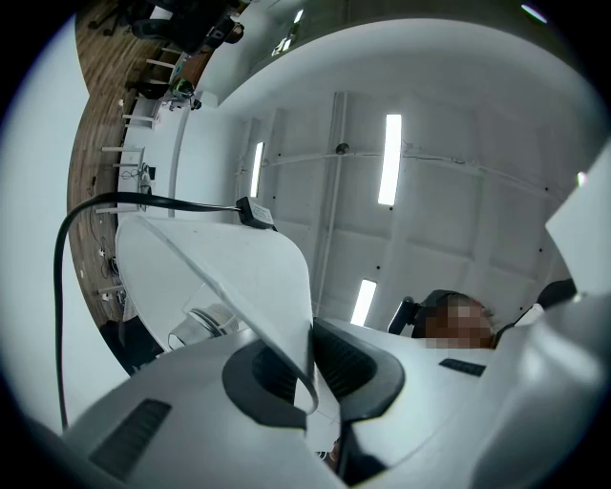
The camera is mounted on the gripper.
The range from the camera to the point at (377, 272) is 8.2 feet.
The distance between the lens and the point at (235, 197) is 12.8 feet.
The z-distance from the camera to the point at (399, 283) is 7.6 feet.
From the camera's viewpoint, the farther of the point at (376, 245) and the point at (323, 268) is the point at (323, 268).
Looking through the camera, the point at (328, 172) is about 8.8 feet away.
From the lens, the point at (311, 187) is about 9.4 feet away.
